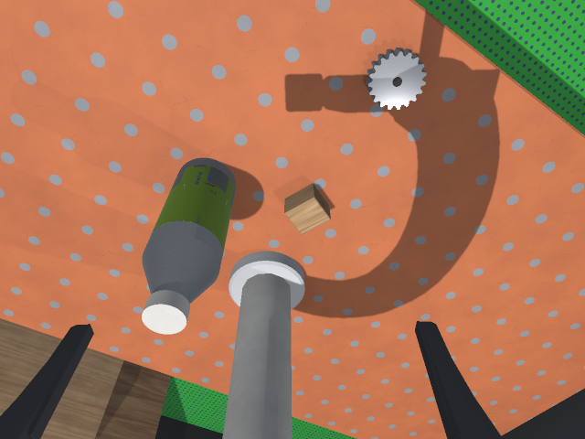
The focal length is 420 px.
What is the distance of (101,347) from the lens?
58.0 cm

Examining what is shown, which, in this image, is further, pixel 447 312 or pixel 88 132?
pixel 447 312

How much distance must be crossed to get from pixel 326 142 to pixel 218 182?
111mm

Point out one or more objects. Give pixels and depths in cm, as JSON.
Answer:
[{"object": "bottle", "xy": [187, 242], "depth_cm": 30.9}, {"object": "gear", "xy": [392, 69], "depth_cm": 35.3}, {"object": "block", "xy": [307, 208], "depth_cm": 41.5}]

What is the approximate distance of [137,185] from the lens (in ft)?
1.41

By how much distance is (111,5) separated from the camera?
1.101 feet

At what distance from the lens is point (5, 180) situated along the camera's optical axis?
427 mm

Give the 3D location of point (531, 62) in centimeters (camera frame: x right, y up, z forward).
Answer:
(61.6, 40.4, 107.8)

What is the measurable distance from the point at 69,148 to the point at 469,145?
1.280ft

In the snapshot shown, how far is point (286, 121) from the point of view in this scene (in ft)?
1.29

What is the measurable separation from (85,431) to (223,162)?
128.2cm

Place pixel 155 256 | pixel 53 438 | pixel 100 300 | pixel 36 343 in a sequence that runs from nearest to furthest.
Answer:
pixel 155 256, pixel 100 300, pixel 53 438, pixel 36 343

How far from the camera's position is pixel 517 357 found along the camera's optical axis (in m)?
0.60

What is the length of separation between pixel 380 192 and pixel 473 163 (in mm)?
96

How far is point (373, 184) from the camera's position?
1.420 feet

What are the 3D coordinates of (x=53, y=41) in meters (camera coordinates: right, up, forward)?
(-0.200, 0.149, 0.351)

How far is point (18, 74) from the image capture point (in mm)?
366

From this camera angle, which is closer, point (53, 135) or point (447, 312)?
point (53, 135)
